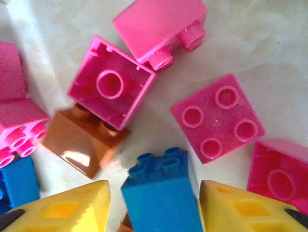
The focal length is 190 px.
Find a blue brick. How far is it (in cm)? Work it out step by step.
Pixel: (161, 193)
Opposite edges: (125, 202), (191, 188)
Size in pixels = sqrt((191 - 125)**2 + (202 - 188)**2) = 67 px
Actual size ~ 3.1 cm
Depth = focal length * actual size / size in pixels = 190 * 3.1 / 67 = 8.8 cm
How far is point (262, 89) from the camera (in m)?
0.097
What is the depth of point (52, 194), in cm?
13.2
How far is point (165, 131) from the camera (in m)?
0.110
